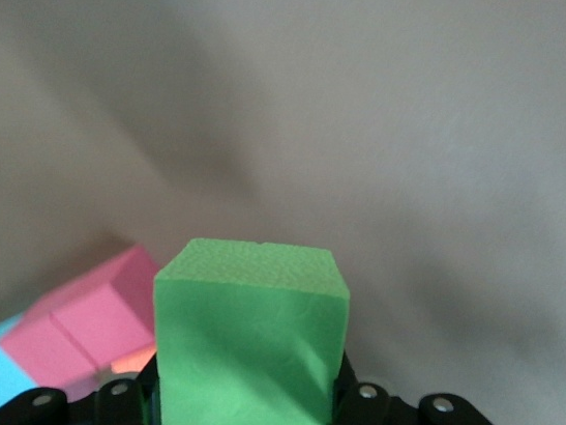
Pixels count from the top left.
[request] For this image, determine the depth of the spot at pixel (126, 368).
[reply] 31.4 centimetres
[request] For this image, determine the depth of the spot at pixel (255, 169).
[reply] 30.6 centimetres
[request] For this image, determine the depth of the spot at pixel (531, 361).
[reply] 35.7 centimetres
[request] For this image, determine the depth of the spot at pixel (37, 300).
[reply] 36.7 centimetres
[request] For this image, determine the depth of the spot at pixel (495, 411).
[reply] 38.2 centimetres
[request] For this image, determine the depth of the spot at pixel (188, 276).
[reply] 12.4 centimetres
